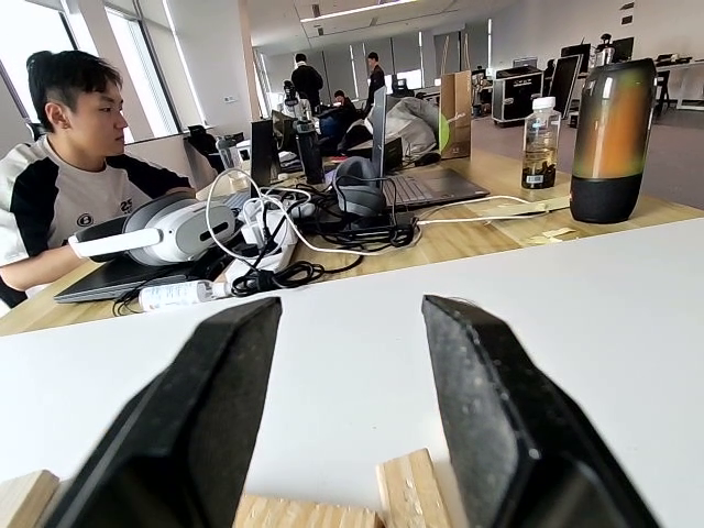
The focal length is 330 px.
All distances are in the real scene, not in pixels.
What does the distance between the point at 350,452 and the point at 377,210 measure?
52.9cm

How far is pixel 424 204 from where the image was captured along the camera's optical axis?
0.744 meters

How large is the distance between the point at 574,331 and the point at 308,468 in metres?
0.266

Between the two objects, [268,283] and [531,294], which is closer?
[531,294]

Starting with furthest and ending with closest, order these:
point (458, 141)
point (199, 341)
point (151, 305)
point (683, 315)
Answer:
point (458, 141)
point (151, 305)
point (683, 315)
point (199, 341)

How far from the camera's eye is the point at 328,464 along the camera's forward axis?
0.238 meters

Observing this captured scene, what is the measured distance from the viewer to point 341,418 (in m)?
0.271

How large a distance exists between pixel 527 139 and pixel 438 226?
0.291 metres

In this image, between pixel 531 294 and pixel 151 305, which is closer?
pixel 531 294

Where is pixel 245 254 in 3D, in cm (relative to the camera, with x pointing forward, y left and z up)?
(56.7, 18.0, 4.9)

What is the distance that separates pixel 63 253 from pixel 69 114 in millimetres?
352

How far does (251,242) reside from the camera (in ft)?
1.921

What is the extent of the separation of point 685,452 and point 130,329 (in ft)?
1.875

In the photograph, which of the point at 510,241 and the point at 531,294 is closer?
the point at 531,294

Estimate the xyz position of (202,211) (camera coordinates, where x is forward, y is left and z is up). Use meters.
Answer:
(0.573, 0.255, 0.123)

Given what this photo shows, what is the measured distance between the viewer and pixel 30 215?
815mm

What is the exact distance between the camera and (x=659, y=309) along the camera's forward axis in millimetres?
321

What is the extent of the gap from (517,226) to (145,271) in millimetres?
652

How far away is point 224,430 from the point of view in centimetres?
6.5

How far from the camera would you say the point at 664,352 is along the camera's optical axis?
27.5 cm

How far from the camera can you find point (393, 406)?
0.273 meters

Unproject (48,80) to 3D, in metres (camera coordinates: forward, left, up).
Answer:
(0.800, 0.739, 0.495)

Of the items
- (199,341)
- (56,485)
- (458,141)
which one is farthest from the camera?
(458,141)
